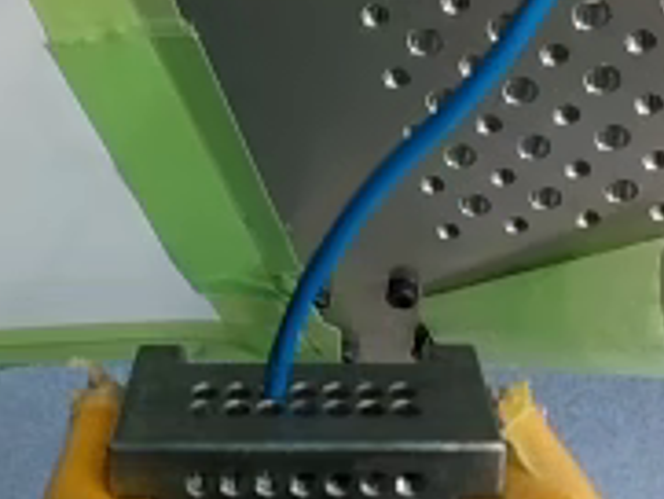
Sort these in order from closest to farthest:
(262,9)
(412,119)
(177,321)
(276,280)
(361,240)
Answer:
(262,9) < (412,119) < (361,240) < (276,280) < (177,321)

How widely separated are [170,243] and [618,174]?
14.4 cm

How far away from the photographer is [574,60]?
279 millimetres

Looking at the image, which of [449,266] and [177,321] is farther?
[177,321]

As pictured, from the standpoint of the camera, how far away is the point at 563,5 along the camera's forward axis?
0.878 ft

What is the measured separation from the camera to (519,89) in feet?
0.96

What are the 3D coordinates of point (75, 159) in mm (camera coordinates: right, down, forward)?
(-80, -28, 340)

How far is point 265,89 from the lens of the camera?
11.95 inches

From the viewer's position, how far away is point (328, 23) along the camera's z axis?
282 millimetres

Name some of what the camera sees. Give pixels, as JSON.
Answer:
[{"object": "blue cable", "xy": [493, 78]}]

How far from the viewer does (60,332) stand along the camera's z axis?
1.392 ft

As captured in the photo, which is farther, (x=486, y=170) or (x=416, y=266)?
(x=416, y=266)

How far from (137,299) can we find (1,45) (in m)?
0.12

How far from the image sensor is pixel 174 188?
341 mm

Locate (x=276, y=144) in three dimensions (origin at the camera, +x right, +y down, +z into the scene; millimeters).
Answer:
(-16, -30, 319)

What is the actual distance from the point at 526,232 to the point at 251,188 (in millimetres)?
84

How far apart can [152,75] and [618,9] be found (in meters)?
0.12

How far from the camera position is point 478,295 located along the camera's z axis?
0.35 metres
